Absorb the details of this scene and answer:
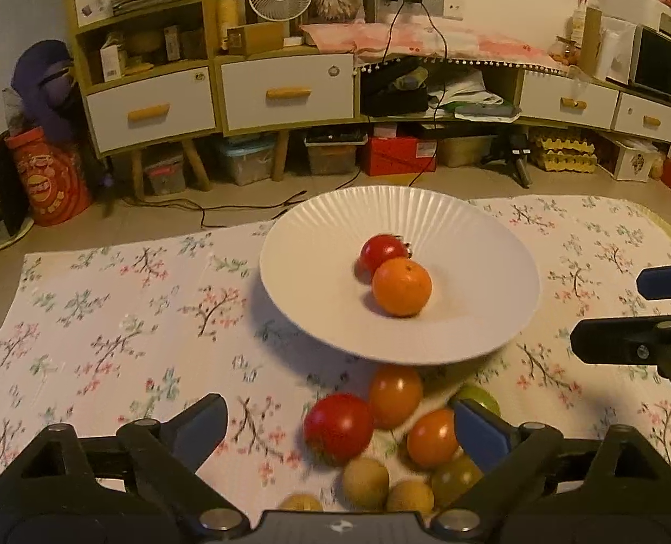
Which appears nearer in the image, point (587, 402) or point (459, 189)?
point (587, 402)

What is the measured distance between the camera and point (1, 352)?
267mm

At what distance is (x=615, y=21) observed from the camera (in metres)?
0.975

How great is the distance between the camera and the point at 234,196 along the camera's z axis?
3.747 ft

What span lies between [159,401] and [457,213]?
0.946 ft

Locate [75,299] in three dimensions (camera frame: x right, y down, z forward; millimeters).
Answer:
(-242, 20, 320)

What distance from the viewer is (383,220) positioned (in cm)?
35.9

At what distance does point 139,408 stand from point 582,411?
0.296m

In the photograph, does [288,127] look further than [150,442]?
Yes

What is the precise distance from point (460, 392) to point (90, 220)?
123.6 cm

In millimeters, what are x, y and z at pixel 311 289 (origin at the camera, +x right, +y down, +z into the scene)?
(-17, 12, 287)

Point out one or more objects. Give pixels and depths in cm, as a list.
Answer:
- drawer cabinet (288, 93): 101.4 cm
- orange (402, 287): 27.5 cm
- white ribbed plate (299, 286): 28.2 cm
- red tomato (383, 253): 30.6 cm

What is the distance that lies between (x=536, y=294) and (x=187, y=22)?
45.80 inches

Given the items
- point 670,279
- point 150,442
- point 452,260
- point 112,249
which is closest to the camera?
point 150,442

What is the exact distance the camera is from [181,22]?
0.945 meters

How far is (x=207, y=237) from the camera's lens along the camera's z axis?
0.380 m

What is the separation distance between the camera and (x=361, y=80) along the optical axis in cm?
103.3

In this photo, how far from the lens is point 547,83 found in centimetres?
108.5
